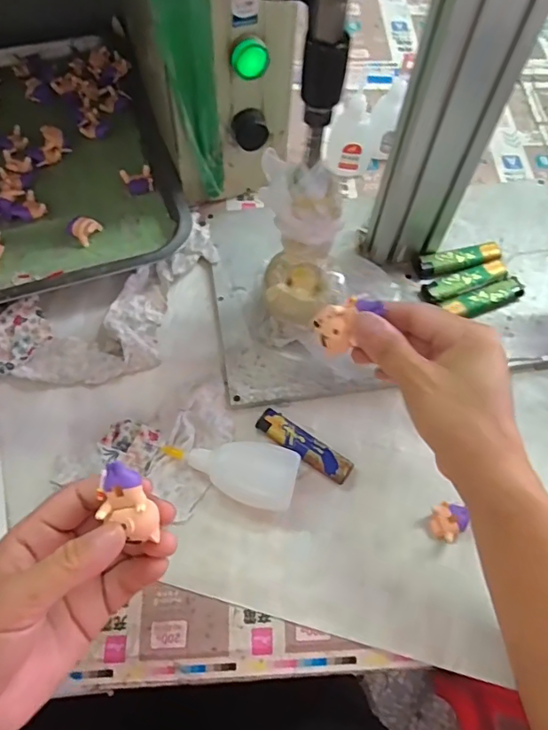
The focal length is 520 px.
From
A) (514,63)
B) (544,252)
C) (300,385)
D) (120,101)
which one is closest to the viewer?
(514,63)

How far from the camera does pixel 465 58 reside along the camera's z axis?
31.1cm

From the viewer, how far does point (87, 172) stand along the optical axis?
503 millimetres

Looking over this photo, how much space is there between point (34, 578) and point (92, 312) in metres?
0.258

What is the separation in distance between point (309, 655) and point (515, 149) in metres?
0.536

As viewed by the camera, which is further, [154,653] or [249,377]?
[249,377]

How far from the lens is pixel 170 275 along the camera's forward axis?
460 millimetres

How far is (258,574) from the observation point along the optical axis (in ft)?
1.185

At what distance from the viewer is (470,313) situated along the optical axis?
0.446 metres

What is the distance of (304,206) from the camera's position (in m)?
0.306

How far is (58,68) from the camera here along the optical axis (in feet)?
1.803

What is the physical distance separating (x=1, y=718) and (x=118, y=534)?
0.327 feet

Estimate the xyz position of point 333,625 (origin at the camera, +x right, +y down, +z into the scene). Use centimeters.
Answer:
(4.1, 17.7, 35.1)

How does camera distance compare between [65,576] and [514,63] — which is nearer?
[65,576]

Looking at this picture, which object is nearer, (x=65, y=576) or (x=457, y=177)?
(x=65, y=576)

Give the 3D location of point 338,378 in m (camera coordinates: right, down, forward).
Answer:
(0.052, 0.011, 0.417)

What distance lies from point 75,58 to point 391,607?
61.1 cm

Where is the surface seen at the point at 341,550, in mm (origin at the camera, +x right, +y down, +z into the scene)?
(49, 134, 372)

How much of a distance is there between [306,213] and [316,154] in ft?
0.109

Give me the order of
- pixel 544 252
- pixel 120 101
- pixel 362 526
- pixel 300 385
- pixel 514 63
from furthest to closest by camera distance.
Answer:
1. pixel 120 101
2. pixel 544 252
3. pixel 300 385
4. pixel 362 526
5. pixel 514 63

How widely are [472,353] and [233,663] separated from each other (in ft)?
0.825

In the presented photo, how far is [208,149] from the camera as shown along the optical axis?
0.452m

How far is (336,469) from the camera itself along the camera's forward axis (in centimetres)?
38.6
